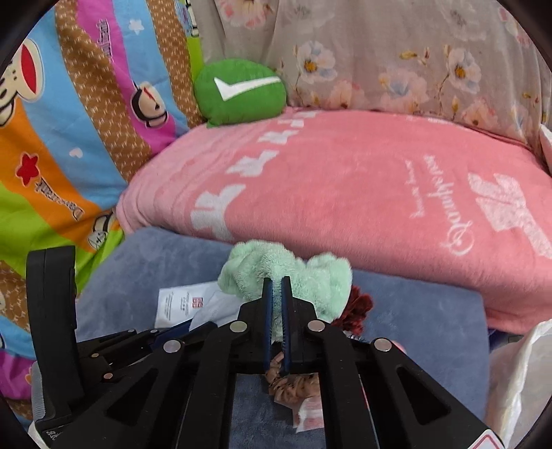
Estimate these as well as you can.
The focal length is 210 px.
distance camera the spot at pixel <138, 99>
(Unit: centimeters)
About 38.4 centimeters.
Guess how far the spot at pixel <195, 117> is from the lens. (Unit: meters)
About 0.662 meters.
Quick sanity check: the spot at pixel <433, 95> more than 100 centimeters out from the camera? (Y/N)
N.
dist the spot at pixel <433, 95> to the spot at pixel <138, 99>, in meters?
About 0.952 meters.
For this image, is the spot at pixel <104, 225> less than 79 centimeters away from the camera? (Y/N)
Y.
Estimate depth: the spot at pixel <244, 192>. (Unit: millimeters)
About 356 millimeters.
